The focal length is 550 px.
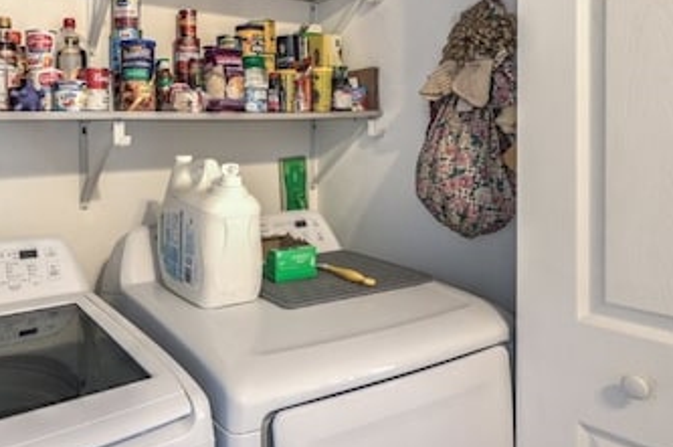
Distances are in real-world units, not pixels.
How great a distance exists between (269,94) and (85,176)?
2.08 feet

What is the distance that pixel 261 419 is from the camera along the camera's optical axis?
1.02 m

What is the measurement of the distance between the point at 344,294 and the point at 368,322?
192mm

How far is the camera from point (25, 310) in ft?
4.14

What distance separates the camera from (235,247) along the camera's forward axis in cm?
134

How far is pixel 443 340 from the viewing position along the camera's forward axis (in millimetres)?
1306

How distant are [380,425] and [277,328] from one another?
0.28m

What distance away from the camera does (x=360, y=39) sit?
6.64 ft

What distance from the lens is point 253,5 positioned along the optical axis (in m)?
1.97

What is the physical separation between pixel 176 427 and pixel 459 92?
1.12 m

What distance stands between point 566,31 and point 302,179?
1.15 m

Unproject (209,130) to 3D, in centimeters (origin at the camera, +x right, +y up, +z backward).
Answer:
(-46, 33, -189)

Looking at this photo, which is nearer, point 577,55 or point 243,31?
point 577,55

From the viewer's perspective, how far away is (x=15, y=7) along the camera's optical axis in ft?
4.64

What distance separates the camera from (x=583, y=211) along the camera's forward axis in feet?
4.19

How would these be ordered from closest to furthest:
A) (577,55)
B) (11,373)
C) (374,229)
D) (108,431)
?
(108,431) → (11,373) → (577,55) → (374,229)

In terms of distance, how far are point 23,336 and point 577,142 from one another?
1.27 m

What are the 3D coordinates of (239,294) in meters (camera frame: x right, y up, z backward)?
(-0.25, -0.17, -1.37)

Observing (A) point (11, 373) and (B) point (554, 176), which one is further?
(B) point (554, 176)

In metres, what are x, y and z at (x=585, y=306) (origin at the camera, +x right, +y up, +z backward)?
(0.51, -0.17, -1.30)

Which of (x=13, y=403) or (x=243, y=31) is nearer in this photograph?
(x=13, y=403)

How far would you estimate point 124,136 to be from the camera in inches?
54.8

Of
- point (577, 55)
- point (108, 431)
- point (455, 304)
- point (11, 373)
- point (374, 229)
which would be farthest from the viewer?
point (374, 229)
